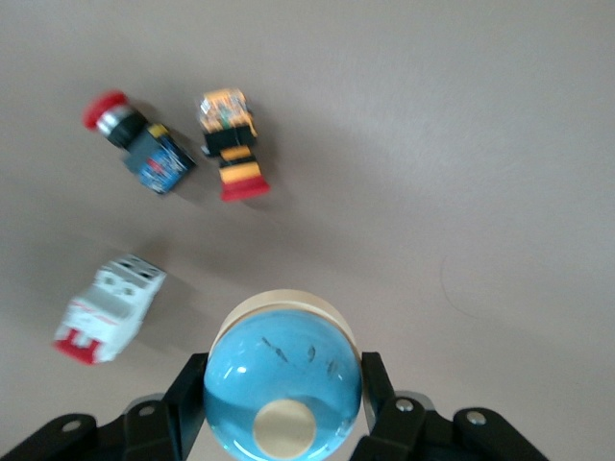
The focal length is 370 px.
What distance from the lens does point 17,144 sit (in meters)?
0.302

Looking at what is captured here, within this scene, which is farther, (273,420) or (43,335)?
(43,335)

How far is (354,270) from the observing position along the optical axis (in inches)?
12.39

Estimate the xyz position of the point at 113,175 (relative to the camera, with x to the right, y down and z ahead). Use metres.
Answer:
(-0.161, -0.047, 0.305)

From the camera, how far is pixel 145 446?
0.296 feet

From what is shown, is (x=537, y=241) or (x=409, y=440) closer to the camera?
(x=409, y=440)

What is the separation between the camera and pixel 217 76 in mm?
279

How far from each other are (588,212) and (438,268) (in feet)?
0.402

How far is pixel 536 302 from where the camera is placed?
0.312 meters

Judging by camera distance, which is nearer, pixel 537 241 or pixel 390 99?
pixel 390 99

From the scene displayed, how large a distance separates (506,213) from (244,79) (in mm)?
230

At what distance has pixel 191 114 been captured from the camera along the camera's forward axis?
0.288 metres

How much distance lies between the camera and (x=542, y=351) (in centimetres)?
32.4

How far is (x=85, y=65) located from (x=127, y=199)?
0.348 feet

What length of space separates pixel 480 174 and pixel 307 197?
0.137 metres

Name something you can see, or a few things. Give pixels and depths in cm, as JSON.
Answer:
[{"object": "blue bell", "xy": [283, 381], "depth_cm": 11.7}]

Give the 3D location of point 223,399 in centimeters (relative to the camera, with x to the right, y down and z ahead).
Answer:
(-2.8, 5.5, 12.2)

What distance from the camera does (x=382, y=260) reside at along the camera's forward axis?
311mm
